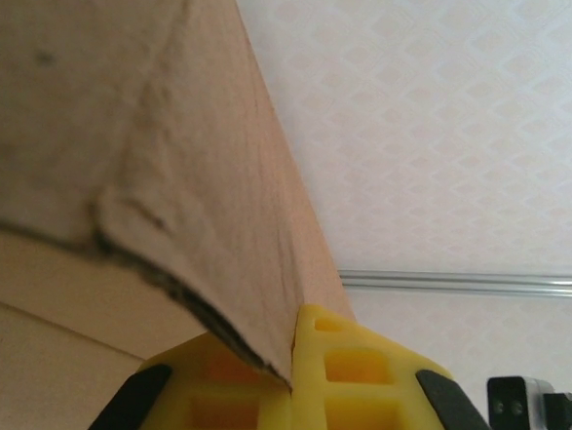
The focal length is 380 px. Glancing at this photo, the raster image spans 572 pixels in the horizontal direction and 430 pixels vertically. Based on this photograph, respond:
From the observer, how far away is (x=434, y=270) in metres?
0.836

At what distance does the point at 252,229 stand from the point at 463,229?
0.697 m

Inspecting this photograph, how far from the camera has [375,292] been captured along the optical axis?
885mm

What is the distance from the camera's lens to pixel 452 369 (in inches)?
29.40

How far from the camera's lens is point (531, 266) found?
749mm

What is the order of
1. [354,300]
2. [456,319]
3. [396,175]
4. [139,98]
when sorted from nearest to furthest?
[139,98]
[396,175]
[456,319]
[354,300]

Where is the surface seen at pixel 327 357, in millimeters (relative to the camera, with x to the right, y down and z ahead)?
(8, 26, 70)

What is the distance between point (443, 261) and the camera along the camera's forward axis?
0.796 meters

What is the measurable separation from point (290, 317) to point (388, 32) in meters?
0.419

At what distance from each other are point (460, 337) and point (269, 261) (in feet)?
2.693

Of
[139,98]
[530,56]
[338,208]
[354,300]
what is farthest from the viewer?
[354,300]

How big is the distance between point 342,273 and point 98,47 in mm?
882

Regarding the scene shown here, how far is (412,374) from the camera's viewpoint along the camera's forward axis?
62 mm

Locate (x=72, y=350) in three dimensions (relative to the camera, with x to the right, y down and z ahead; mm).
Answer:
(-112, 71, 201)

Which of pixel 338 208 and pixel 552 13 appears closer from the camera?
pixel 552 13

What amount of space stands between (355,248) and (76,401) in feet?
2.190

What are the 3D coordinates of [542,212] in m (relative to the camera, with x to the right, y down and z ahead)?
(0.415, -0.005, 0.607)

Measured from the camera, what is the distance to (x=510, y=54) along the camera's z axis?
409 mm

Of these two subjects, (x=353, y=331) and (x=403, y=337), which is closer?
(x=353, y=331)

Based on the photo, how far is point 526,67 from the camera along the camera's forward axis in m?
0.417

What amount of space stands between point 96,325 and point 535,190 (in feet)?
2.002

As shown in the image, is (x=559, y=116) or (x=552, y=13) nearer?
(x=552, y=13)

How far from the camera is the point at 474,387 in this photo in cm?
71.8
